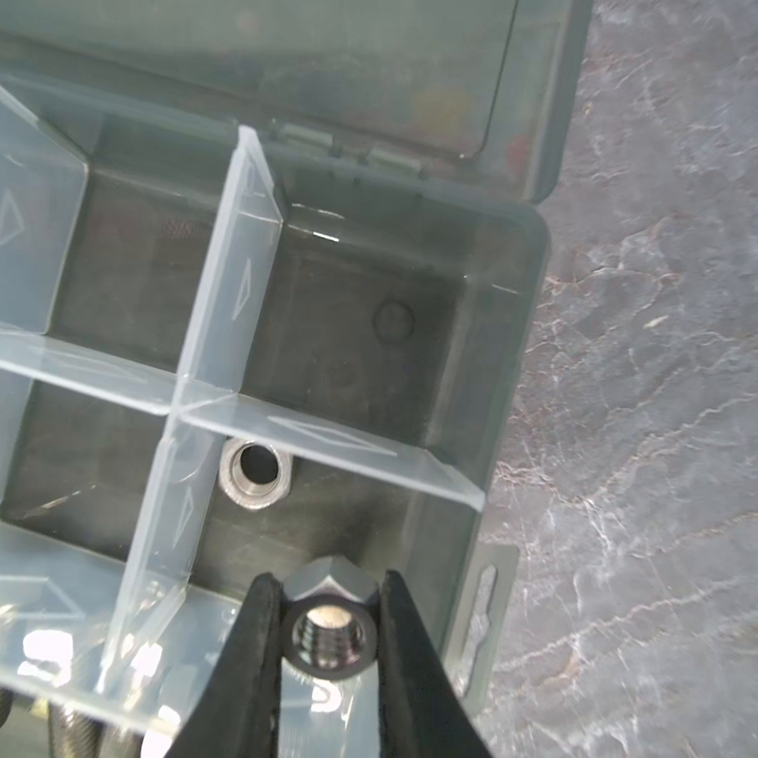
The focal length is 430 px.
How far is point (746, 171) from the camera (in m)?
0.149
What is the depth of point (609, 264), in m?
0.150
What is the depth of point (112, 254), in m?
0.152
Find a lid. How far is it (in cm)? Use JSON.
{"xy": [338, 83], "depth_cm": 15.2}
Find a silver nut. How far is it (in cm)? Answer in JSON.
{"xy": [262, 491], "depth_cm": 14.1}
